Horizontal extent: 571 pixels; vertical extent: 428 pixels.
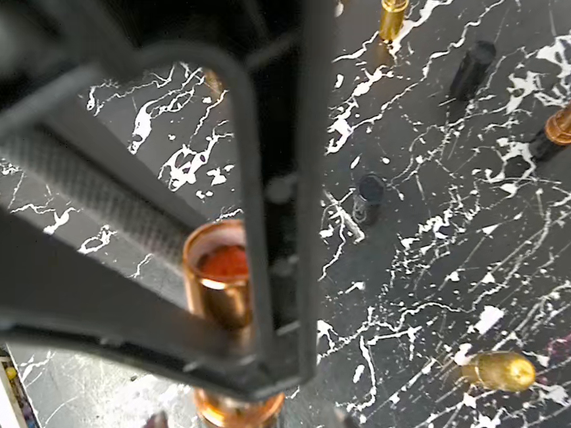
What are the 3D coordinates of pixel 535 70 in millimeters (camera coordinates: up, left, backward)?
(105, -192, -354)

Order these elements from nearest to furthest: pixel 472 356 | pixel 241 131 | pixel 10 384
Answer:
1. pixel 241 131
2. pixel 472 356
3. pixel 10 384

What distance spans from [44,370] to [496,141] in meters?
0.370

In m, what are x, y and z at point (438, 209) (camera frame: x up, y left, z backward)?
(0.004, -0.109, -0.331)

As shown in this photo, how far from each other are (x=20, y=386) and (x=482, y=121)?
1.305ft

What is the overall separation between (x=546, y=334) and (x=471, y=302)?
0.153ft

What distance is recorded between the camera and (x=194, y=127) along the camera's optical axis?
363 millimetres

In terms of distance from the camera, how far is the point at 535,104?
34.7cm

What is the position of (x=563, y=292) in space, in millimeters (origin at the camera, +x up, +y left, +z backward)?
(-47, -180, -309)

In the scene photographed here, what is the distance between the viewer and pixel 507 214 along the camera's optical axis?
0.326 m

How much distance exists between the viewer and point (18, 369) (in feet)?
1.056

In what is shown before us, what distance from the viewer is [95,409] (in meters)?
0.311

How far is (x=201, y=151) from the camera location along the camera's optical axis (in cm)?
35.7

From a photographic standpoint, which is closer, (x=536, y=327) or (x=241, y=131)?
(x=241, y=131)

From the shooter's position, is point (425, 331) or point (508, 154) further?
point (508, 154)

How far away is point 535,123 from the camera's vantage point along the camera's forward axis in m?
0.342

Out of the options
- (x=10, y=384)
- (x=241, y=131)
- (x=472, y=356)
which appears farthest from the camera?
(x=10, y=384)

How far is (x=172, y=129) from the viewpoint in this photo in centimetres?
36.5

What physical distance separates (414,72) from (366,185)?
0.332 ft

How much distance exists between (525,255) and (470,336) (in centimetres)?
6.5

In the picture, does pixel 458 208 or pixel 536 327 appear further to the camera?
pixel 458 208

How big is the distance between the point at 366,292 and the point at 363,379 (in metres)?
0.052

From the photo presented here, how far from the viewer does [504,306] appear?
0.309 meters
